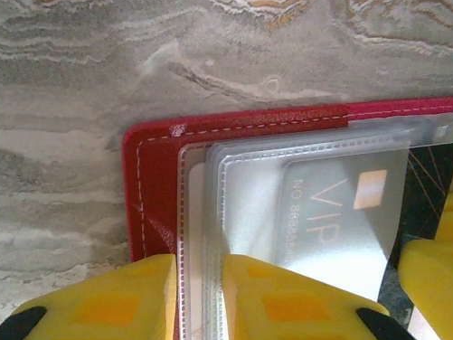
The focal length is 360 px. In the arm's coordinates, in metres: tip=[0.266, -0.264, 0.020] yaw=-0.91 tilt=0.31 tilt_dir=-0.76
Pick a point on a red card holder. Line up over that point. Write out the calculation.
Red card holder: pixel (150, 193)
Where the gripper would land: (197, 268)
Offset right in the picture ≈ -0.011 m
Offset up in the picture ≈ 0.024 m
Picture right, in the arm's axes = (cos(yaw), sin(yaw)) = (cos(-0.91), sin(-0.91)) = (0.614, -0.790)
Picture up, in the arm's axes = (-sin(yaw), cos(yaw)) = (0.790, 0.614)
Move = offset right * picture right + offset up * picture up = -0.011 * (0.614, -0.790) + 0.024 * (0.790, 0.614) = (0.012, 0.023) m
Target = tip + move = (0.266, -0.264) + (0.012, 0.023) = (0.278, -0.241) m
Length of the move = sqrt(0.012^2 + 0.023^2) = 0.026 m
Lined up to begin with (within 0.02 m)? 0.026 >= 0.02, so no
